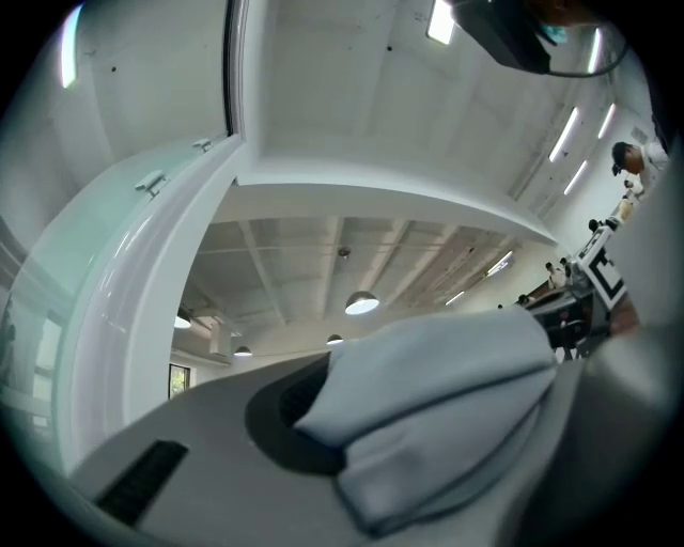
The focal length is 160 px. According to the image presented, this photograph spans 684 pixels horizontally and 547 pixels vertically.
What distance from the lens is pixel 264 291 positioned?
345.6 centimetres

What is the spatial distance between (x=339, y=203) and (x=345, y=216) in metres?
0.097

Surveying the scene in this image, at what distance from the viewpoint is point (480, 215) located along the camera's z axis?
1113mm

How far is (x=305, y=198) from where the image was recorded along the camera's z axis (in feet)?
2.504

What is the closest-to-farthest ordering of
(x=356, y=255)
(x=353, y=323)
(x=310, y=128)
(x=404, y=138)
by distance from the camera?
1. (x=310, y=128)
2. (x=404, y=138)
3. (x=356, y=255)
4. (x=353, y=323)

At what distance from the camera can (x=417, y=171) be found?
121.4 centimetres

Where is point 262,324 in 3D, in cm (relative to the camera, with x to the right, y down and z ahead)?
(-255.2, 162.2, 482.1)

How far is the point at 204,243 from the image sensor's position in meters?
2.075

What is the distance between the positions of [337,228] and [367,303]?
1.371 meters

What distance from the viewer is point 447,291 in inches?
242.30

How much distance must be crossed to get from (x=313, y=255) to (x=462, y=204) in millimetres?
2640

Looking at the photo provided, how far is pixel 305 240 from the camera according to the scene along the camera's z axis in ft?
9.302

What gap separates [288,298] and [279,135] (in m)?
3.672

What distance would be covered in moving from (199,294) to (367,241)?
12.658ft

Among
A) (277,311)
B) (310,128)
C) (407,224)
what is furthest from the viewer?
(277,311)

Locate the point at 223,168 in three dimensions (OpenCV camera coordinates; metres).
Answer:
(-0.435, -0.396, 0.456)

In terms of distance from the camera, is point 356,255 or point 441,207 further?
point 356,255

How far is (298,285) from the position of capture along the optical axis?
12.675ft

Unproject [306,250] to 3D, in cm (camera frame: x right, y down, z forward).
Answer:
(-66.3, -46.0, 301.9)

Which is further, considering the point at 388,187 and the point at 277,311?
the point at 277,311

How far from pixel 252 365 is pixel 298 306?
7.943 feet

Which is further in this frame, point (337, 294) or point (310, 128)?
point (337, 294)

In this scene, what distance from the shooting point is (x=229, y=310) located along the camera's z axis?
12.158 ft
